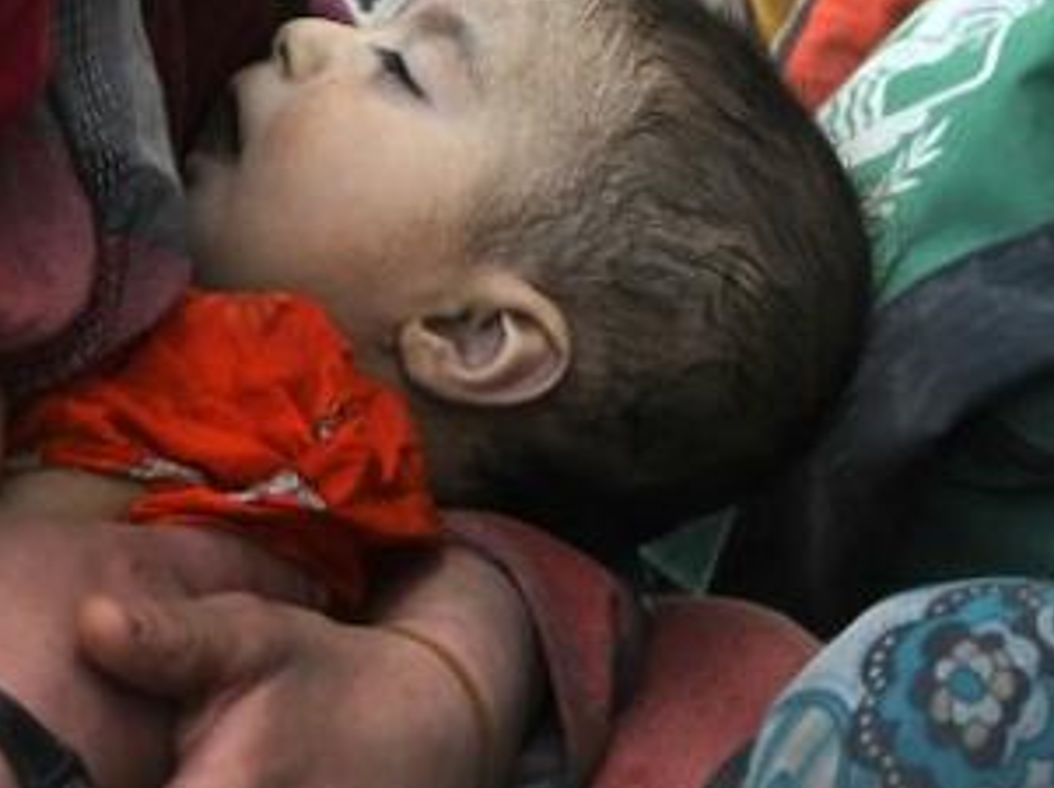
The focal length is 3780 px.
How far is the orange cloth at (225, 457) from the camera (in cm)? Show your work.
Opposite edges: (53, 389), (435, 534)
Real size ≈ 23.1 cm
Size in the image = √((435 − 53)² + (534 − 389)²) = 409 px
Distance from the camera = focal length × real size / size in the image = 3780 × 23.1 / 409 = 213.5 cm
